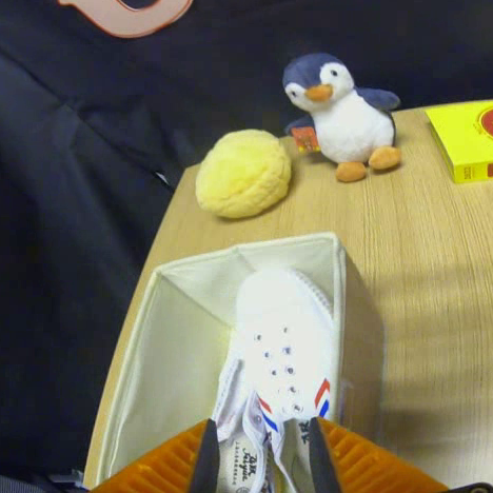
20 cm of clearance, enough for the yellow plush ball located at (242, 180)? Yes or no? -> yes
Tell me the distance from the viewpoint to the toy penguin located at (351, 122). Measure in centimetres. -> 43
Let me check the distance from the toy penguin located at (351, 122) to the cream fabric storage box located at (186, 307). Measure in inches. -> 14
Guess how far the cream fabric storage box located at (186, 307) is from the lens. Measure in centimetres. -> 35
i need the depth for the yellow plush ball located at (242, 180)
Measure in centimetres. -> 49
